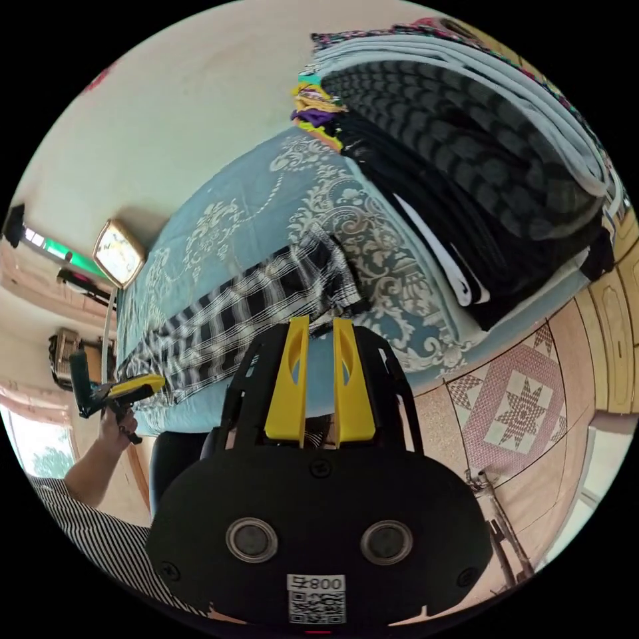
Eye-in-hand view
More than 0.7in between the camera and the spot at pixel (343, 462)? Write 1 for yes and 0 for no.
1
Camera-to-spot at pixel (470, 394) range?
The photo places the spot at pixel (470, 394) at a depth of 25.3in.
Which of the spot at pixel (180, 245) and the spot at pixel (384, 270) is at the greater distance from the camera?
Out of the spot at pixel (180, 245) and the spot at pixel (384, 270), the one further from the camera is the spot at pixel (180, 245).
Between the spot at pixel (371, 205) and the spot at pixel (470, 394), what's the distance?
Taking depth into account, the spot at pixel (371, 205) and the spot at pixel (470, 394) are 33.4in apart.
